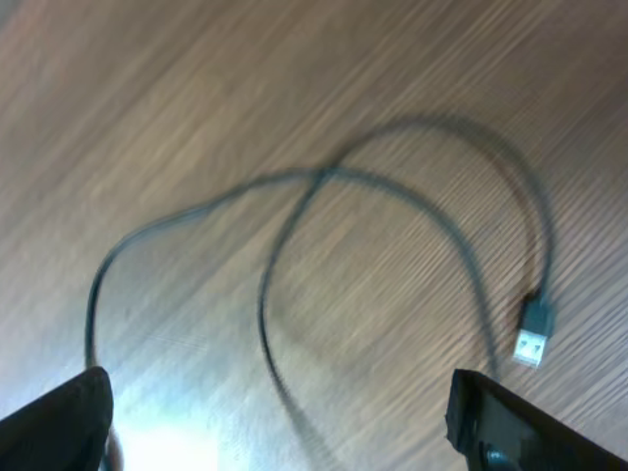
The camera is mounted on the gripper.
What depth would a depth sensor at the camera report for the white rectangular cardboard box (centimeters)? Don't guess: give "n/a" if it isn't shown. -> n/a
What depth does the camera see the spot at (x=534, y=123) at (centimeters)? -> Depth: 22.9 cm.
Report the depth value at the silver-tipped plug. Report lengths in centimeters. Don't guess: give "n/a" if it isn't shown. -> Somewhere near 21.8 cm.
